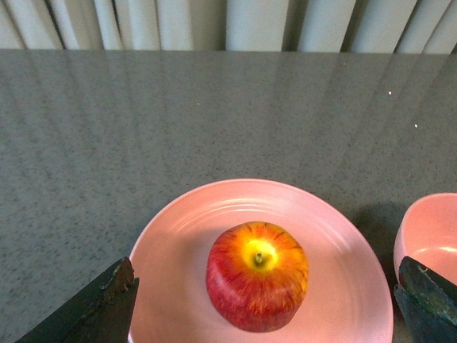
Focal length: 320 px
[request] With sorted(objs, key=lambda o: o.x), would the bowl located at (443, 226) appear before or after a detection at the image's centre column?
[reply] after
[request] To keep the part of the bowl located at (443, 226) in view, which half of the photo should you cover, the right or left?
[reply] left
